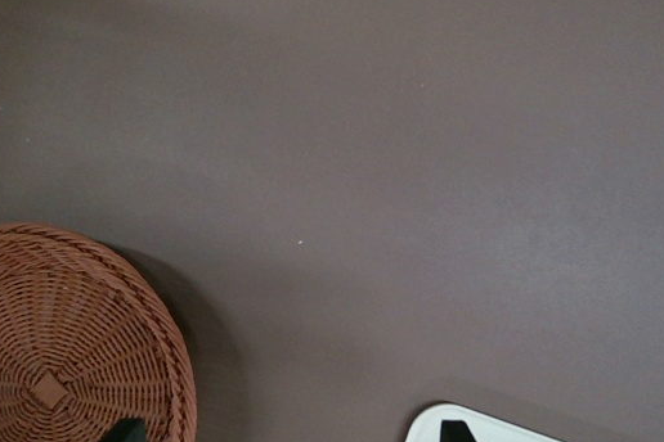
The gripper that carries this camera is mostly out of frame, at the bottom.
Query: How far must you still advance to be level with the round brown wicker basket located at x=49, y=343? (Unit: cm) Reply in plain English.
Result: Projected onto the approach axis, the distance from the fingertips to the round brown wicker basket located at x=49, y=343 comes to 27.3 cm.
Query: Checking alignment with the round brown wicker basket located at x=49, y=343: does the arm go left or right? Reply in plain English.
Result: In the photo, the round brown wicker basket located at x=49, y=343 is found to the left of the gripper.
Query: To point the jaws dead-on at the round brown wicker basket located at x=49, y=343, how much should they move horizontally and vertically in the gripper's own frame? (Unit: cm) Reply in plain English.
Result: The in-plane displacement from the gripper axis to the round brown wicker basket located at x=49, y=343 amounts to 24.0 cm left and 6.2 cm down.
